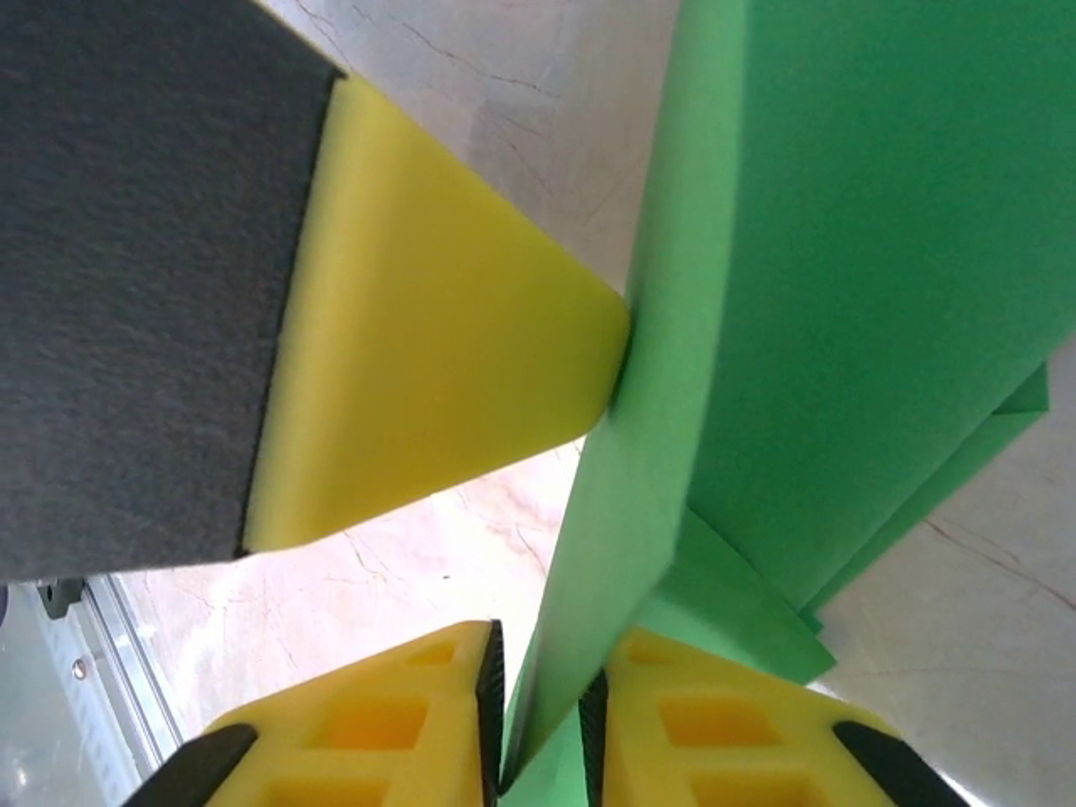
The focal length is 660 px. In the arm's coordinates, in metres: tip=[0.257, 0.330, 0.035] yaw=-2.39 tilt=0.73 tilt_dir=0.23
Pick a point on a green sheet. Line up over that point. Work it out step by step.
Green sheet: at (858, 217)
Where the gripper would land: (633, 595)
Error right in the image ≈ 0.033 m
Error up in the image ≈ 0.059 m
Image right, in the arm's axes = (cos(yaw), sin(yaw)) = (cos(-2.39), sin(-2.39)) = (-0.731, -0.683)
Image up, in the arm's axes = (-sin(yaw), cos(yaw)) = (0.683, -0.731)
Move = error right × image right + error up × image up = 0.033 × (-0.731, -0.683) + 0.059 × (0.683, -0.731) = (0.016, -0.066) m
Target = tip + move = (0.257, 0.330) + (0.016, -0.066) = (0.273, 0.264) m
Distance to move = √(0.016² + (-0.066)²) = 0.068 m
Lined up before moving (within 0.02 m)? 0.068 ≥ 0.02, so no
